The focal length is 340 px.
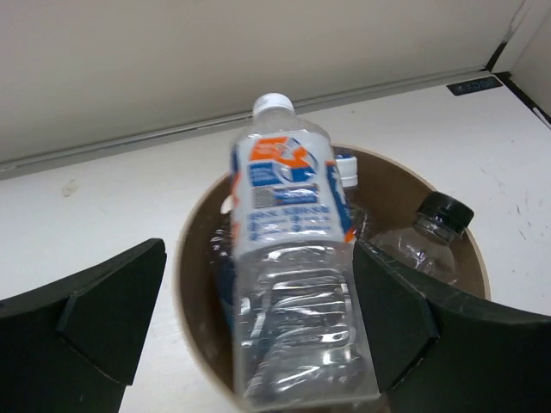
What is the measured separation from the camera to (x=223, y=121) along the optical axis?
613 millimetres

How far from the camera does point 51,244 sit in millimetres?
490

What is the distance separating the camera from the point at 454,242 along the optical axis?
21.5cm

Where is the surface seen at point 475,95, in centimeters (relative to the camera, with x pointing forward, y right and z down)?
(64.6, 39.9, -22.0)

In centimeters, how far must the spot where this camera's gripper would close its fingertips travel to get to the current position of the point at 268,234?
1.7

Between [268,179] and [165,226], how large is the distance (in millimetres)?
360

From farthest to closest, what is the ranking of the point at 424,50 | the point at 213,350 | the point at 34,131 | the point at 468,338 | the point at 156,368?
the point at 424,50
the point at 34,131
the point at 156,368
the point at 213,350
the point at 468,338

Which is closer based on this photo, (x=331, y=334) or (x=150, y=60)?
(x=331, y=334)

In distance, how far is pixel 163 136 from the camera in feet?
1.957

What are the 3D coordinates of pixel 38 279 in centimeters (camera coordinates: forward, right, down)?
(46.2, -31.9, 9.6)

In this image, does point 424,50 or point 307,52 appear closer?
point 307,52

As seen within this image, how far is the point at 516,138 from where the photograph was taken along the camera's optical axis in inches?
23.09

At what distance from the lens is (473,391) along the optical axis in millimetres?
64

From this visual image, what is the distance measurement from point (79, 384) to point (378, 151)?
1.837 ft

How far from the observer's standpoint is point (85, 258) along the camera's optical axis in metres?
0.477

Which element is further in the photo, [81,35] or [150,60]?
[150,60]

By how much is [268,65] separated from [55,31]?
30.5cm

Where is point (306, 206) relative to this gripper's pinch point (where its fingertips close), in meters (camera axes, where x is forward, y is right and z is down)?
(0.021, 0.024, -0.018)

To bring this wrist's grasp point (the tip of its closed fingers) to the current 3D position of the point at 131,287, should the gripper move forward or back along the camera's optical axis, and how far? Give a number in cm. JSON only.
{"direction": "back", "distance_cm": 3.3}

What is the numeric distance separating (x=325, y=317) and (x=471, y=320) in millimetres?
96

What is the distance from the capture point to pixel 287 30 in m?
0.520

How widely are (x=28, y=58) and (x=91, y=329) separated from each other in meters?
0.516

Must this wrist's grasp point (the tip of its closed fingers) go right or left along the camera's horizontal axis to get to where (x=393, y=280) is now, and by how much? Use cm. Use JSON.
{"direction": "right", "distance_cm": 4.2}

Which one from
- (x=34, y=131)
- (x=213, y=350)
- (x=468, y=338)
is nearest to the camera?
(x=468, y=338)

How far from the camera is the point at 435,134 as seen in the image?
593 millimetres

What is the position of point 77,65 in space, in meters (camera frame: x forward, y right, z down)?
(0.479, -0.275, -0.206)

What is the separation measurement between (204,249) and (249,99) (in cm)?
43.1
